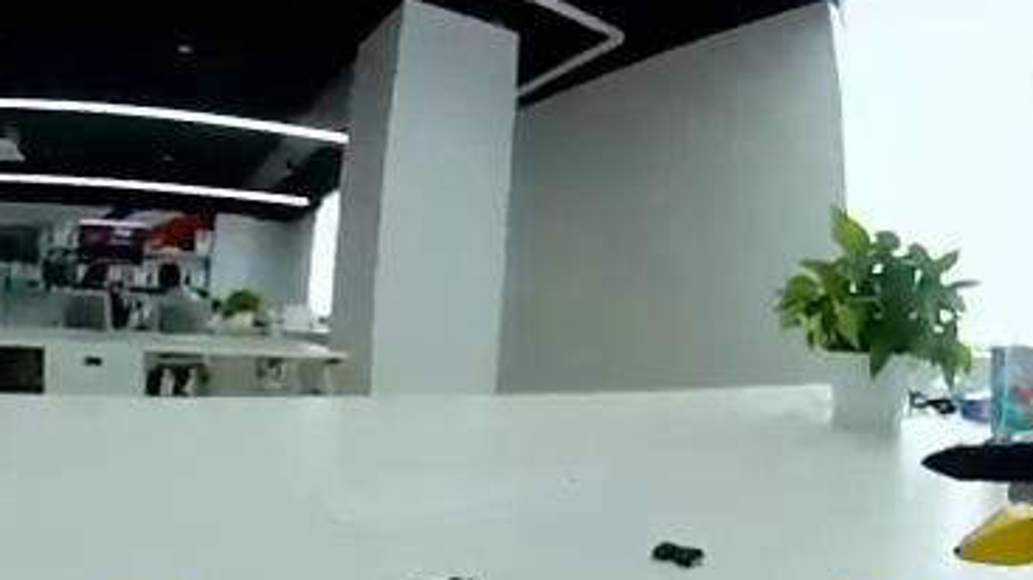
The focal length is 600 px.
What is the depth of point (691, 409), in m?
1.066
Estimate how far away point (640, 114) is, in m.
3.174
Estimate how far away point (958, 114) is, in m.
1.780
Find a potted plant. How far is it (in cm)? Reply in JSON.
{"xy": [882, 305], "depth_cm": 79.7}
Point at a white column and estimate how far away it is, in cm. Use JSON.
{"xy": [432, 102], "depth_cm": 278.0}
